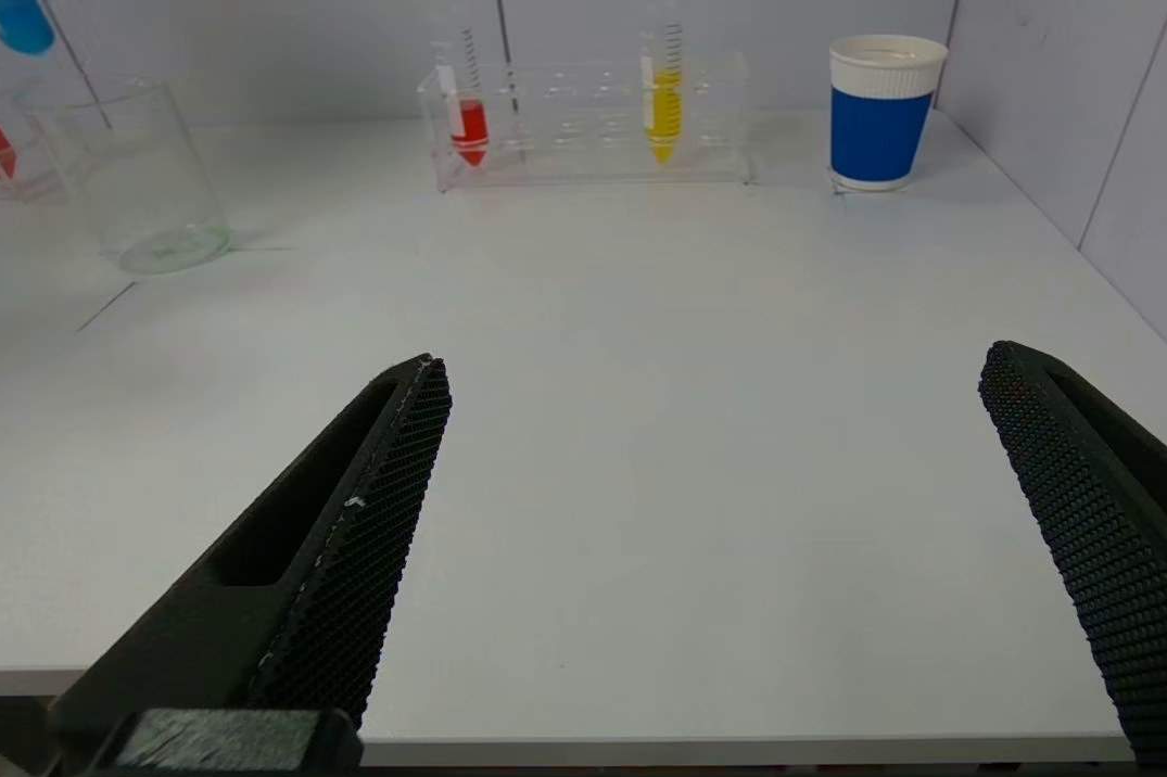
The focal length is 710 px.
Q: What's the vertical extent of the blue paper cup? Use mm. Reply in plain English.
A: In this pose, the height of the blue paper cup is 90 mm.
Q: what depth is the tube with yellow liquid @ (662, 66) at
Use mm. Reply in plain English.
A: Looking through the camera, the tube with yellow liquid @ (662, 66) is about 504 mm away.
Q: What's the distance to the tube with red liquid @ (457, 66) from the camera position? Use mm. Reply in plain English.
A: Relative to the camera, the tube with red liquid @ (457, 66) sits at a depth of 490 mm.
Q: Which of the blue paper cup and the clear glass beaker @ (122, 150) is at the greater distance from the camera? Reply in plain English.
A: As for the blue paper cup and the clear glass beaker @ (122, 150), the farther away is the blue paper cup.
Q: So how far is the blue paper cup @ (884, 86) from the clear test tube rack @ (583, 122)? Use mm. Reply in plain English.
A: The clear test tube rack @ (583, 122) lies at a distance from the blue paper cup @ (884, 86) of about 270 mm.
